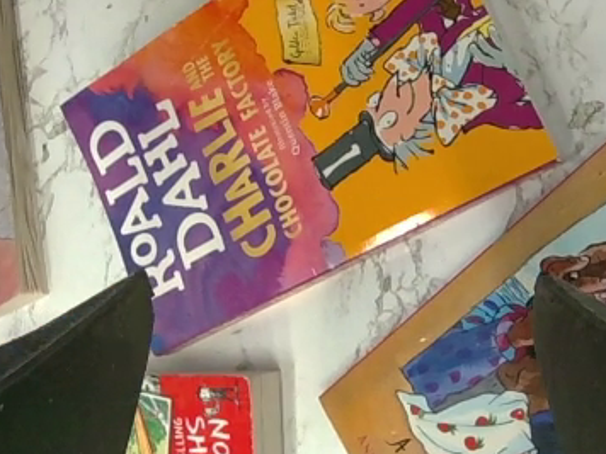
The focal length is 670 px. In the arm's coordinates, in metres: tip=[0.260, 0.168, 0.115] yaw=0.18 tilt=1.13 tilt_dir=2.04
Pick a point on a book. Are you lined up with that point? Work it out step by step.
Book: at (339, 102)
Spot straight below the gripper: (490, 305)
Gap right in the image ≈ -0.051 m
Gap up in the image ≈ 0.078 m
Image right, in the arm's axes = (cos(yaw), sin(yaw)) = (cos(0.18), sin(0.18)) = (0.984, 0.179)
Image up, in the arm's axes = (-sin(yaw), cos(yaw)) = (-0.179, 0.984)
Move = gap right * image right + gap up * image up = -0.051 * (0.984, 0.179) + 0.078 * (-0.179, 0.984) = (-0.064, 0.068) m
Goal = tip + move = (0.260, 0.168) + (-0.064, 0.068) = (0.196, 0.236) m
Length of the move = sqrt((-0.064)^2 + 0.068^2) = 0.093 m
Lined up (within 0.02 m)? 0.093 >= 0.02, so no
